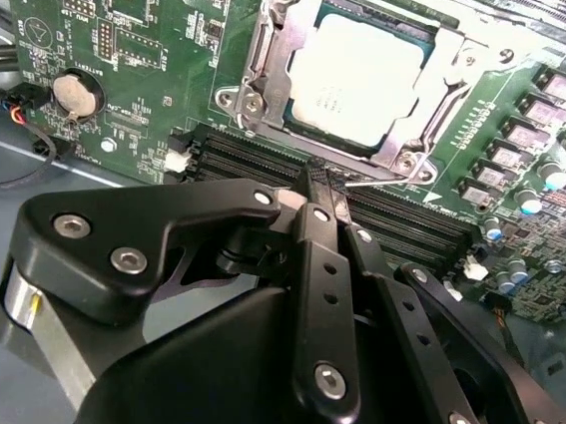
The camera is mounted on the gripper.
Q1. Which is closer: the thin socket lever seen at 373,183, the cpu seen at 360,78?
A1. the cpu

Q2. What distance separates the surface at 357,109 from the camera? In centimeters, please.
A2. about 15.5 centimeters

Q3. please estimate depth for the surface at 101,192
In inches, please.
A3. about 3.3 inches

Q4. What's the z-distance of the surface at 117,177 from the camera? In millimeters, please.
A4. about 209 millimeters

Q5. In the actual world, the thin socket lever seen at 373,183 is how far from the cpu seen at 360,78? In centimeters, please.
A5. about 5.2 centimeters

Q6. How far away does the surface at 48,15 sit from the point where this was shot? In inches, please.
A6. about 6.4 inches

